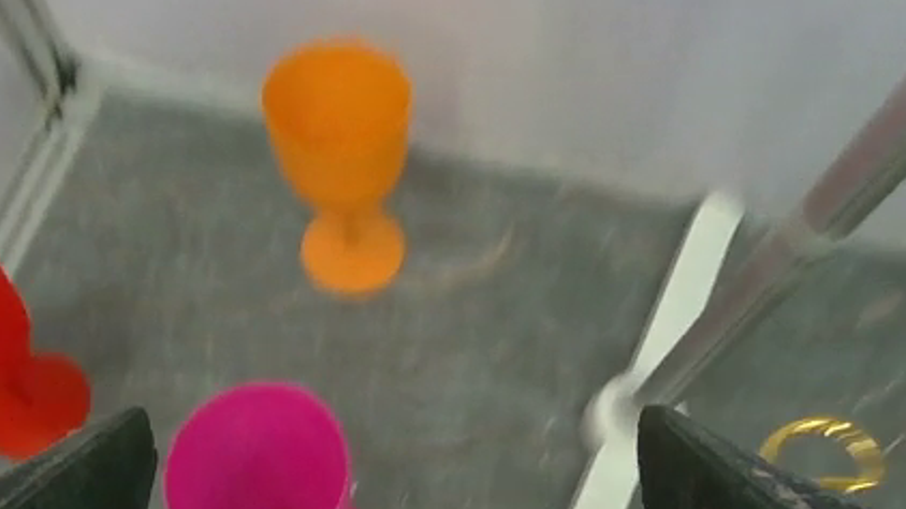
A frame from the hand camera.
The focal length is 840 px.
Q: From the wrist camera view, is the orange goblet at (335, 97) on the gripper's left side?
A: yes
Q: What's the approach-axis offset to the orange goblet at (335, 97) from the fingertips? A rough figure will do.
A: 32 cm
